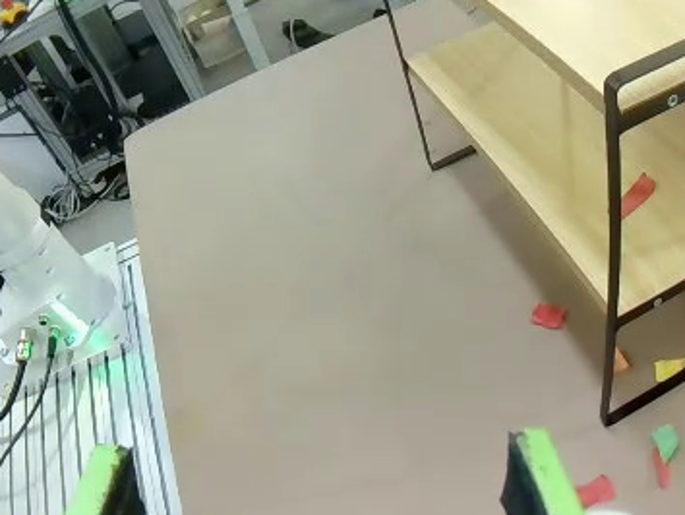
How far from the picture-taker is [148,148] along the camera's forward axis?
108.5 centimetres

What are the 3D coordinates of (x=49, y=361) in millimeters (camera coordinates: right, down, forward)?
(-441, 160, 985)

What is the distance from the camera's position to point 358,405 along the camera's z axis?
670 mm

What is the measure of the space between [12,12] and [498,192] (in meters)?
2.061

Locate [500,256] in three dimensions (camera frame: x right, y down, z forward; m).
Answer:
(0.170, -0.001, 0.741)

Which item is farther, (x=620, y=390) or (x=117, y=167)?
(x=117, y=167)

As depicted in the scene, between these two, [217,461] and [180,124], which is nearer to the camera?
[217,461]

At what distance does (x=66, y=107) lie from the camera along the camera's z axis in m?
2.478

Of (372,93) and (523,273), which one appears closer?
(523,273)

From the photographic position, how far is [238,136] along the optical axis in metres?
1.025

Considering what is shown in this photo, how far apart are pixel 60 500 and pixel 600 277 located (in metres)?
0.742

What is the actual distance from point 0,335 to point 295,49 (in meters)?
2.201

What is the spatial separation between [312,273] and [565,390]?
322mm

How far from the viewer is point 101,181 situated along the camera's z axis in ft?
8.541

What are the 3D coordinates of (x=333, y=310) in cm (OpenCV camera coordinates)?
(-0.9, 5.8, 75.6)

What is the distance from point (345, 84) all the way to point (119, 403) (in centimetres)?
57.7

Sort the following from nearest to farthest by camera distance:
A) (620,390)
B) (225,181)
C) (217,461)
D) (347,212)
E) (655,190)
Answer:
1. (655,190)
2. (620,390)
3. (217,461)
4. (347,212)
5. (225,181)

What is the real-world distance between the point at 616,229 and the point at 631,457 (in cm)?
25.8

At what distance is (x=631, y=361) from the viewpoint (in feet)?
2.012

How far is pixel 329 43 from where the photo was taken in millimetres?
1121

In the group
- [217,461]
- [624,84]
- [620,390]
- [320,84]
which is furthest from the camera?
[320,84]

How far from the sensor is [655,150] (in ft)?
1.828

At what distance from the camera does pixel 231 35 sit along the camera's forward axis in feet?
9.899
